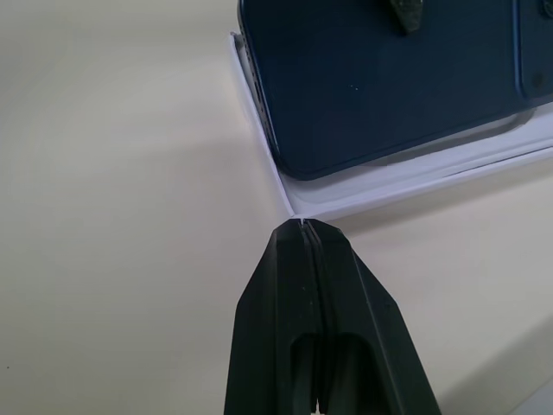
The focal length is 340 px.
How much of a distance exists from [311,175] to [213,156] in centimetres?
4.6

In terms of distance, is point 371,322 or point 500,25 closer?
point 371,322

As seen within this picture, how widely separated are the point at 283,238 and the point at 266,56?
0.233 ft

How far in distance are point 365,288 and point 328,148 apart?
69mm

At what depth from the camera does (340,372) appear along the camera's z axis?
6.0 centimetres

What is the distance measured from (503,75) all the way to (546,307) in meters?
0.099

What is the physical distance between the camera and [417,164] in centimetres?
14.6

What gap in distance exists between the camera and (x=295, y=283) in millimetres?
67

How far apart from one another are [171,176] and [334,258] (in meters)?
0.094

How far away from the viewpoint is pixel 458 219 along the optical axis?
148mm

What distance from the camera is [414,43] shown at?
0.403ft

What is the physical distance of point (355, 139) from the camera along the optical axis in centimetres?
12.6

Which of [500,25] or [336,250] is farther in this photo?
[500,25]

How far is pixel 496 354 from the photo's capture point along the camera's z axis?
13.6 cm

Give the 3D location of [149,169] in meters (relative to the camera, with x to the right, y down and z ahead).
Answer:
(-0.052, -0.016, 0.145)

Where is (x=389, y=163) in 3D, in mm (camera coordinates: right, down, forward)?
(49, -18, 141)

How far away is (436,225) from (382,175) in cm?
3.3

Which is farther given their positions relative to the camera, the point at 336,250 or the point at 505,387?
the point at 505,387

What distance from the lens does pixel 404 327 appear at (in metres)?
0.063

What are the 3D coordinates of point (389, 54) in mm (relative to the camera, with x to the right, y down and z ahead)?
(42, -54, 121)

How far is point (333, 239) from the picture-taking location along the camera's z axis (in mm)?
80
